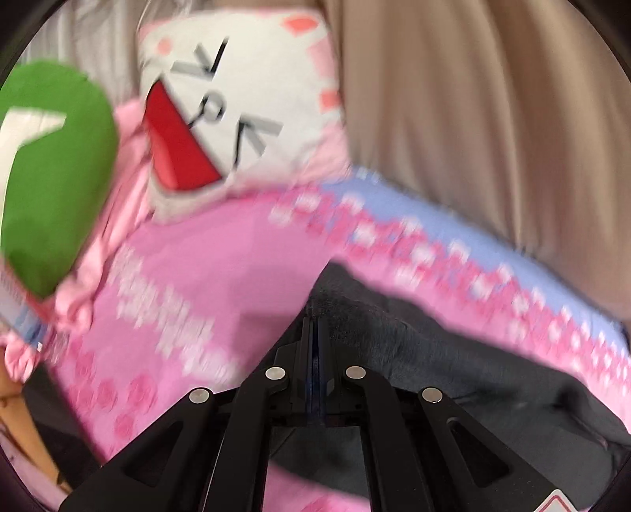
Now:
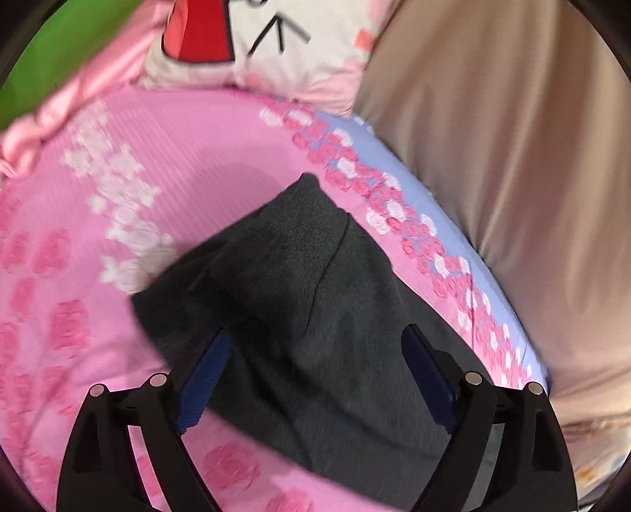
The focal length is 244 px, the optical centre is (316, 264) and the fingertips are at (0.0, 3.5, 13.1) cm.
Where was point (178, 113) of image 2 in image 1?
[199, 242]
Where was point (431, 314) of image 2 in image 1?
[472, 346]
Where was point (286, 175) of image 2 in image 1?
[313, 271]
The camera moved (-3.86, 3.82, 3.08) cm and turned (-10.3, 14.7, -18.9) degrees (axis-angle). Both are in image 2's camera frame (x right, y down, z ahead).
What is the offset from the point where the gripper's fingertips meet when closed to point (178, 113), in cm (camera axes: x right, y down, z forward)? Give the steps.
In image 1: (199, 242)
Lens distortion: too large to triangulate
Estimated depth ≈ 20.2 cm
Right of the camera ≈ -15.5 cm
Down from the camera ≈ -17.0 cm
From the fingertips = (right, down, depth) - fingertips = (-15.5, -17.0, 20.2) - (0.0, 3.5, 13.1) = (-15.5, -20.5, 7.1) cm
Would the fingertips close on that exact spot? no
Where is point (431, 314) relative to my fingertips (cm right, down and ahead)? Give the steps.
In image 1: (472, 346)
Lens distortion: too large to triangulate
Estimated depth ≈ 24.9 cm
Right of the camera ≈ 13.0 cm
Down from the camera ≈ 5.7 cm
From the fingertips = (right, down, depth) - fingertips = (13.0, 5.7, 24.9) - (0.0, 3.5, 13.1) = (13.0, 2.2, 11.8) cm
Would the fingertips close on that exact spot? no
